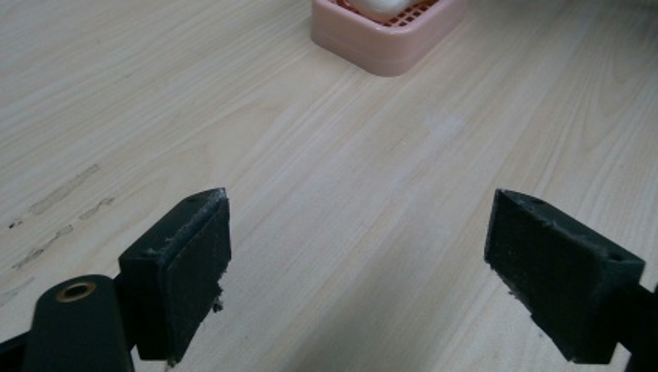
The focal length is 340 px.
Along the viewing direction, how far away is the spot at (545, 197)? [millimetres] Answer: approximately 197 mm
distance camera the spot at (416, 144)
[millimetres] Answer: approximately 214 mm
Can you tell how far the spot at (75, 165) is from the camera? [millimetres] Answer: approximately 201 mm
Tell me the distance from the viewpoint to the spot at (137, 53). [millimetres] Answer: approximately 253 mm
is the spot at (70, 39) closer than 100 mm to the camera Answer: no
